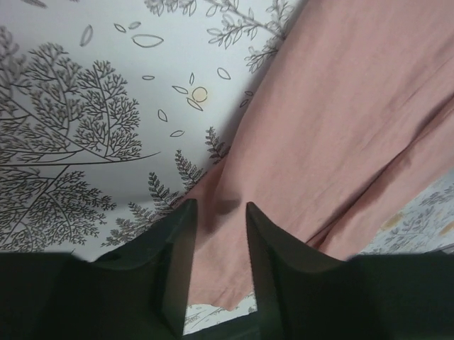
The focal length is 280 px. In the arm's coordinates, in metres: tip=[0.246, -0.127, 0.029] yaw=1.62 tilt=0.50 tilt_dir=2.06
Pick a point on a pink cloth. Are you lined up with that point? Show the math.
Pink cloth: pixel (345, 131)
Where the gripper would land: (209, 192)
Gap right in the picture ≈ 0.096 m
Gap up in the picture ≈ 0.017 m
Picture right, in the arm's axes = (cos(yaw), sin(yaw)) = (cos(1.62), sin(1.62)) = (-0.049, 0.999)
Picture up, in the arm's axes = (-sin(yaw), cos(yaw)) = (-0.999, -0.049)
Move = gap right × picture right + gap up × picture up = 0.096 × (-0.049, 0.999) + 0.017 × (-0.999, -0.049) = (-0.022, 0.095) m
Goal = tip + move = (0.246, -0.127) + (-0.022, 0.095) = (0.224, -0.032) m
Distance to move = √((-0.022)² + 0.095²) = 0.098 m
Lined up (within 0.02 m)? 0.098 ≥ 0.02, so no
